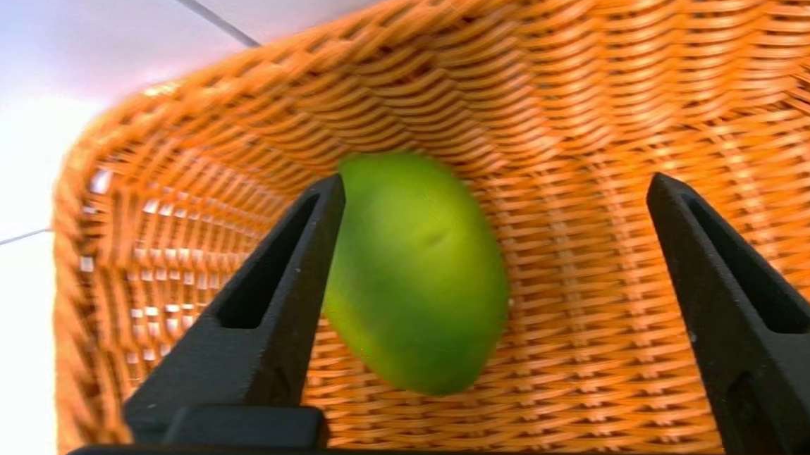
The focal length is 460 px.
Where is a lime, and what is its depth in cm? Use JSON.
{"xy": [415, 268], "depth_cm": 14.7}
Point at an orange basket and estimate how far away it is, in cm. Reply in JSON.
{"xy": [634, 128], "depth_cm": 17.5}
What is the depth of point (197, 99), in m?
0.143
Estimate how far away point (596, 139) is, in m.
0.180
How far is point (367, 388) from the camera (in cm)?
19.9
